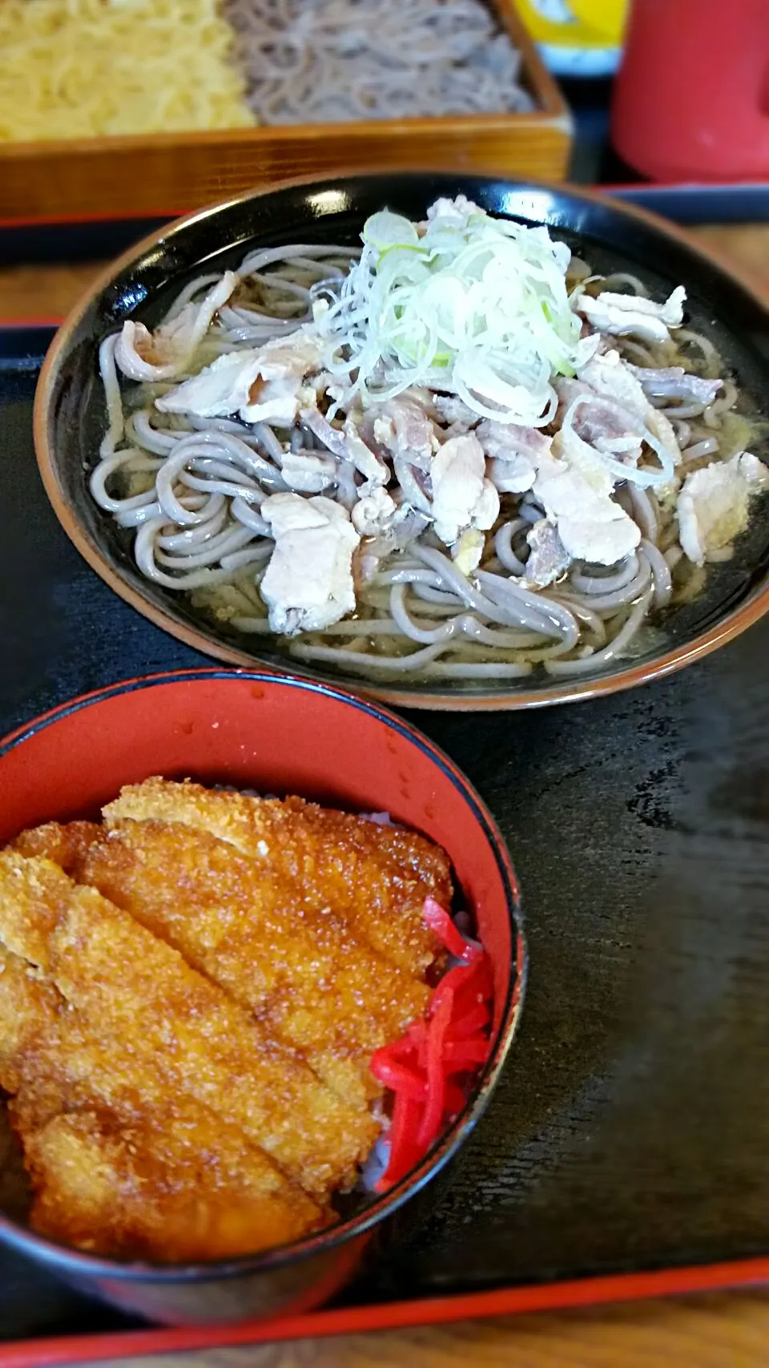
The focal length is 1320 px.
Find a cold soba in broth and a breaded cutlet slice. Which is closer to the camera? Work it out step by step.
Cold soba in broth: pixel (424, 453), depth ≈ 36.0 cm
Breaded cutlet slice: pixel (259, 947), depth ≈ 28.7 cm
Depths: 28.7 < 36.0
Answer: breaded cutlet slice
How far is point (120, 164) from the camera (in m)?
0.502
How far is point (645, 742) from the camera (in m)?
0.355
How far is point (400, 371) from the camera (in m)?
0.377
